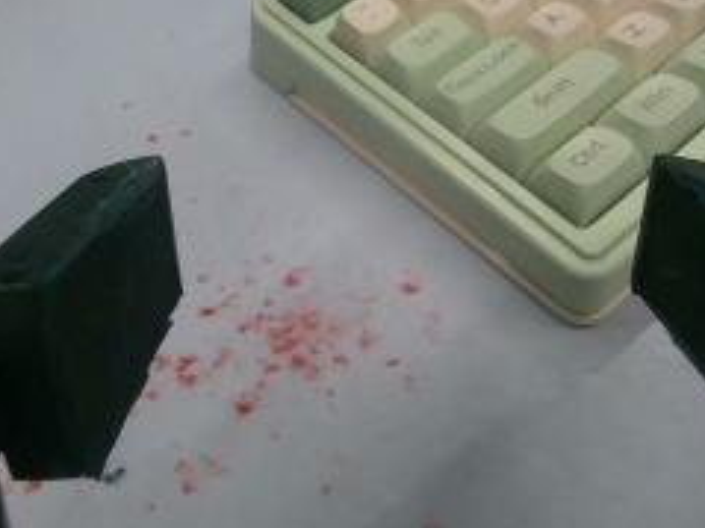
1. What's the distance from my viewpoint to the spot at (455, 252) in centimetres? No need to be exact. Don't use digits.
seventeen centimetres
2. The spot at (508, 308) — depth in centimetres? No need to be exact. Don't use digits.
sixteen centimetres
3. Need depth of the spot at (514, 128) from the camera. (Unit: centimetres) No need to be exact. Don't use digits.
fifteen centimetres
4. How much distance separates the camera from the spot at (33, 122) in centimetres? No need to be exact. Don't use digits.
twenty-four centimetres
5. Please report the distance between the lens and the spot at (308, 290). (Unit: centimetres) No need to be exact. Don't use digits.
seventeen centimetres
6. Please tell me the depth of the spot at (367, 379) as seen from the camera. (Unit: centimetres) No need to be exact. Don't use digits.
fifteen centimetres
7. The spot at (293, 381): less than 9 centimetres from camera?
nope
